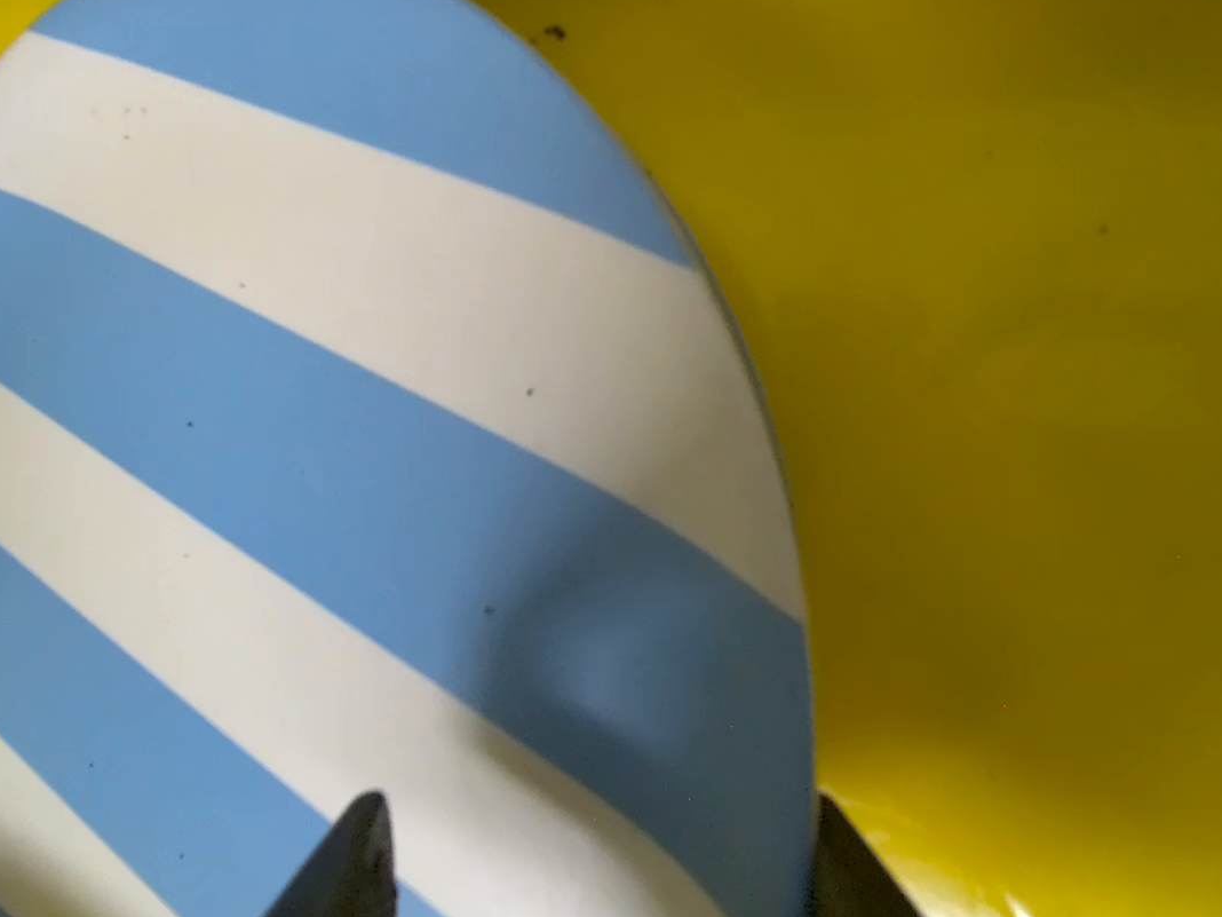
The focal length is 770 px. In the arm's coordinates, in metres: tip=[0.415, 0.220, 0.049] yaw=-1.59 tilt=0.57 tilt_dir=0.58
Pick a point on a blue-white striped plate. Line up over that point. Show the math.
Blue-white striped plate: pixel (309, 442)
Spot straight below the gripper: (598, 818)
Offset right in the image ≈ -0.048 m
Offset up in the image ≈ 0.044 m
Image right, in the arm's axes = (cos(yaw), sin(yaw)) = (cos(-1.59), sin(-1.59)) = (-0.019, -1.000)
Image up, in the arm's axes = (-sin(yaw), cos(yaw)) = (1.000, -0.019)
Move = offset right · image right + offset up · image up = -0.048 · (-0.019, -1.000) + 0.044 · (1.000, -0.019) = (0.045, 0.047) m
Target = tip + move = (0.415, 0.220) + (0.045, 0.047) = (0.460, 0.267) m
Distance to move = √(0.045² + 0.047²) = 0.065 m
Lined up to begin with (within 0.02 m)? 0.065 ≥ 0.02, so no
